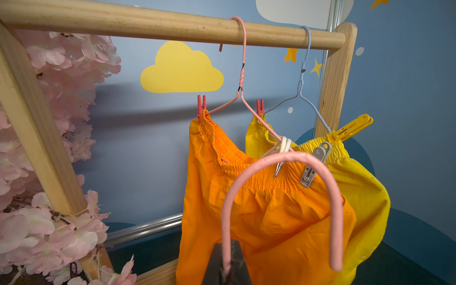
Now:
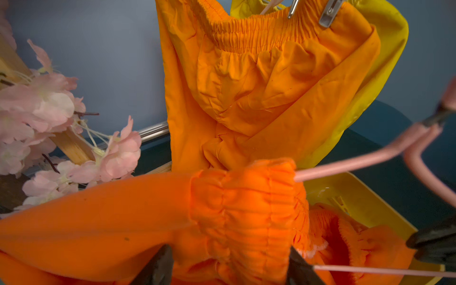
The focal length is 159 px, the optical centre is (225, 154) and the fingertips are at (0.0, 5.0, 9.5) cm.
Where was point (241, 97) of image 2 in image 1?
[245, 214]
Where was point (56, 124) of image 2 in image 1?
[78, 258]
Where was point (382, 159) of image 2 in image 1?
out of view
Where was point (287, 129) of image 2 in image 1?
[287, 260]
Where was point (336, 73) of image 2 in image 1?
[321, 226]
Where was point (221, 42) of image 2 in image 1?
[228, 175]
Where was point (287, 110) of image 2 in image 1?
[285, 242]
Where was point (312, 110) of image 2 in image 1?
[307, 253]
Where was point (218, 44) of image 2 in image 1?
[226, 174]
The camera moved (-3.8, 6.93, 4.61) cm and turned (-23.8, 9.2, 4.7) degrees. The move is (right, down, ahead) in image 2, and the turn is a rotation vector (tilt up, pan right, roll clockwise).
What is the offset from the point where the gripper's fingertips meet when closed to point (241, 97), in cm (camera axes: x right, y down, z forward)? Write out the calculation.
Same point in image 1: (245, 214)
Lens distortion: small, but non-square pixels can throw off triangulation
Depth ~ 27.9 cm
Right of the camera ~ 2.9 cm
Down from the camera ~ -9.4 cm
Offset = (right, down, depth) - fingertips = (2.9, -9.4, 27.9) - (0.0, 5.0, 9.5) = (2.9, -14.4, 18.4) cm
Between the fingers? no
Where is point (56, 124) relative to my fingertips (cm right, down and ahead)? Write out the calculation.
Same point in image 1: (78, 258)
Lens distortion: small, but non-square pixels can throw off triangulation
Depth ~ 13.4 cm
Right of the camera ~ -14.1 cm
Down from the camera ~ -2.4 cm
Offset = (right, down, depth) - fingertips = (-14.1, -2.4, 13.4) - (0.0, 5.0, 9.5) = (-14.1, -7.4, 3.9) cm
Between the fingers? no
